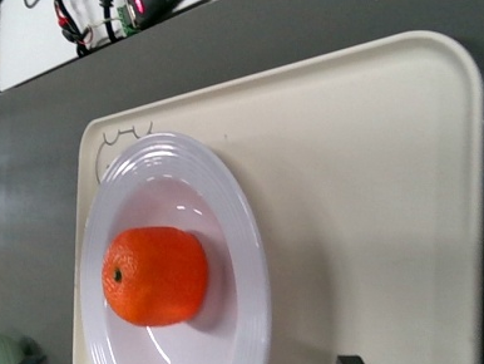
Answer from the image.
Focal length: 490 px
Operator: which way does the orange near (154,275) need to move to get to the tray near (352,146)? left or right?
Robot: Right
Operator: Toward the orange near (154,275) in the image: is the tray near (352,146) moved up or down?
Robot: Down
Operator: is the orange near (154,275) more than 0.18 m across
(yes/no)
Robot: No
